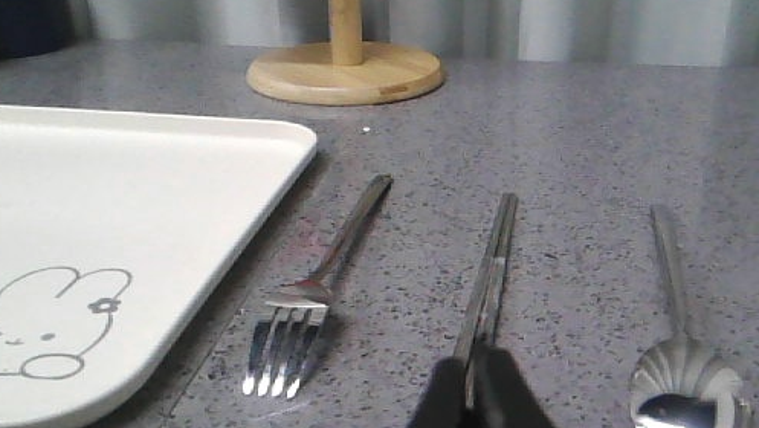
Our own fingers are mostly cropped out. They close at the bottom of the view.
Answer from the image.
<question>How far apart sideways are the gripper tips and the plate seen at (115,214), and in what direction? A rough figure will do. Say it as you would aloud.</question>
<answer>left seventeen centimetres</answer>
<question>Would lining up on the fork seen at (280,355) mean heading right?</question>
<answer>no</answer>
